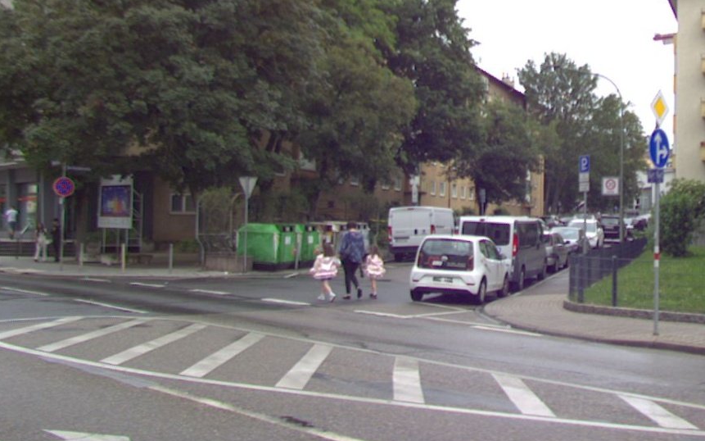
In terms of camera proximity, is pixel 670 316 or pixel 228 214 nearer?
pixel 670 316

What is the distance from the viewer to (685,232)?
73.4ft

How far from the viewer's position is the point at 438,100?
5379 centimetres

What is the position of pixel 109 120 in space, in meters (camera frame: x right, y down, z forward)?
(-7.43, -3.09, 27.50)

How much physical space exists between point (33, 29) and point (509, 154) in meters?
34.3

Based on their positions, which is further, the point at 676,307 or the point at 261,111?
the point at 261,111

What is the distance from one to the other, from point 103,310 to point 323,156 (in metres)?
19.8

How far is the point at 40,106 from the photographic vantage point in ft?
111

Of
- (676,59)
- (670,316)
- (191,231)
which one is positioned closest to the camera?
(670,316)

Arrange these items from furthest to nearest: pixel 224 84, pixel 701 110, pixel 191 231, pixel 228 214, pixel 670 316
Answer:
1. pixel 701 110
2. pixel 191 231
3. pixel 224 84
4. pixel 228 214
5. pixel 670 316

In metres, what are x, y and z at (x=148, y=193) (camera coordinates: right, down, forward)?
(-11.27, -1.57, 49.60)

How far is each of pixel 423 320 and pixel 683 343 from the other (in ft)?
17.4

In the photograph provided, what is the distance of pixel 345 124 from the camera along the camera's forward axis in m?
35.2

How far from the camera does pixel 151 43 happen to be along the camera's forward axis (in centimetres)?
2743

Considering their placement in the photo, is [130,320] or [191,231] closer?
[130,320]

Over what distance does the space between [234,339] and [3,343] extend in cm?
273

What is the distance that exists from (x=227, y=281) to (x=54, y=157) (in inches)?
423

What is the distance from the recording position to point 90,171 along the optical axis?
119ft

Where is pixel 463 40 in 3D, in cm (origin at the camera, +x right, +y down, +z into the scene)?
(758, -1196, 5525)

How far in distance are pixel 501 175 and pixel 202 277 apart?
125 feet

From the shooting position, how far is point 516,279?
21243 millimetres

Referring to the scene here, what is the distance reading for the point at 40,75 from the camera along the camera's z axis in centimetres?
3282

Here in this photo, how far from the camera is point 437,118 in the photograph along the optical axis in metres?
52.2
